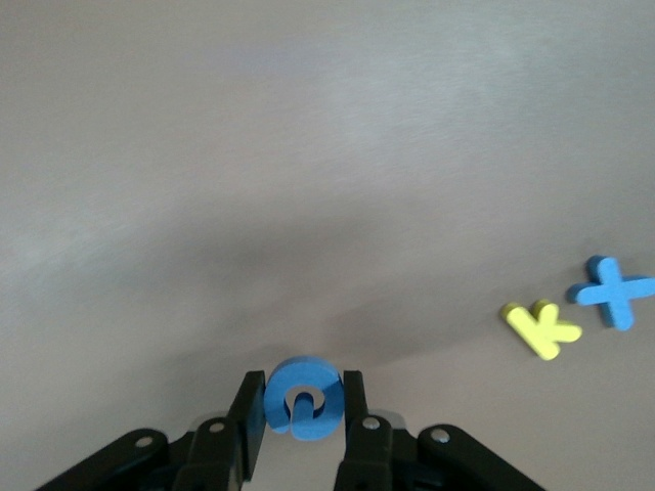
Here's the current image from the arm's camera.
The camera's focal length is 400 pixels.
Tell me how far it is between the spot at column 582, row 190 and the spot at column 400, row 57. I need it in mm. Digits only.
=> 105
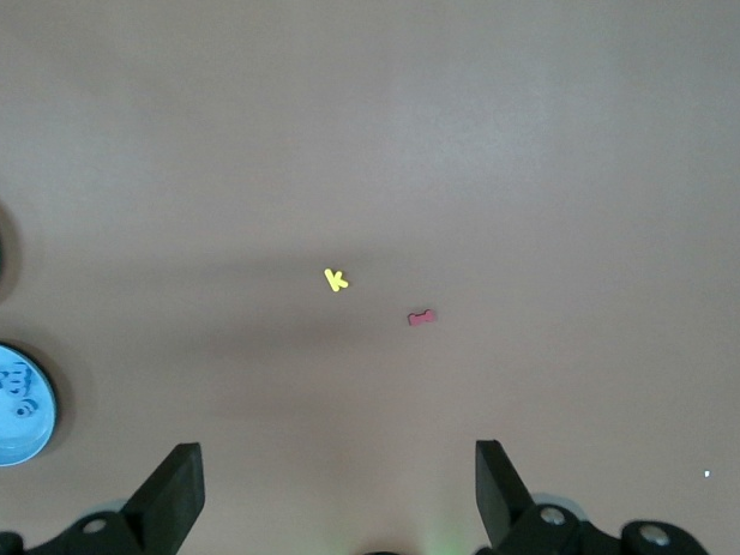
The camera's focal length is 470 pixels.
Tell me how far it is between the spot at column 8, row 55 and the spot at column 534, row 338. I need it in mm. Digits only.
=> 792
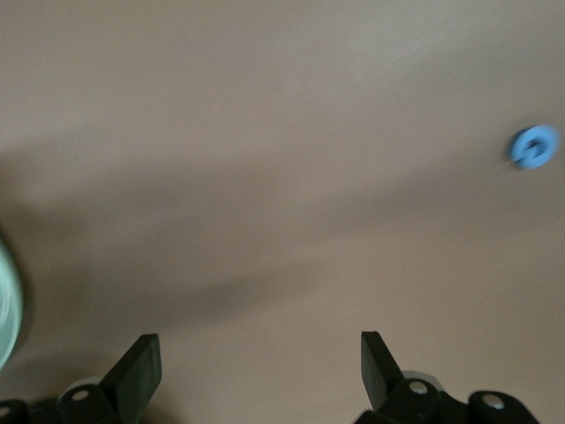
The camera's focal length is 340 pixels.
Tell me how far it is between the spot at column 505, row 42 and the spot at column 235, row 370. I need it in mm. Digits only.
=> 350
